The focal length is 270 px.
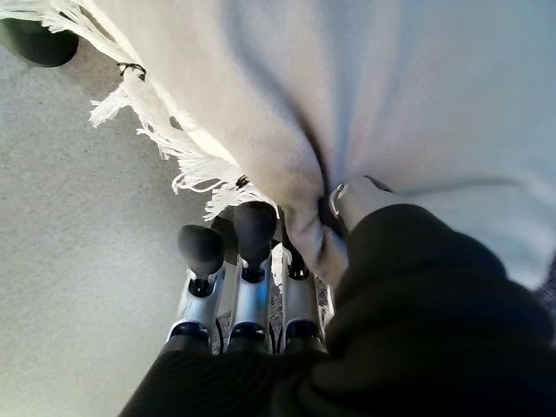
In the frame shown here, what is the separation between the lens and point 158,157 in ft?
1.138

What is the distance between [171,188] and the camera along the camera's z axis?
1.231 feet

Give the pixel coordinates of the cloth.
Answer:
(305, 130)

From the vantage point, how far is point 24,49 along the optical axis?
0.234m

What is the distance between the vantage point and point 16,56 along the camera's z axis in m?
0.238

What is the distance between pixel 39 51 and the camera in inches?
9.42

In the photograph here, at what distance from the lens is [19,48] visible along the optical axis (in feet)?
0.765
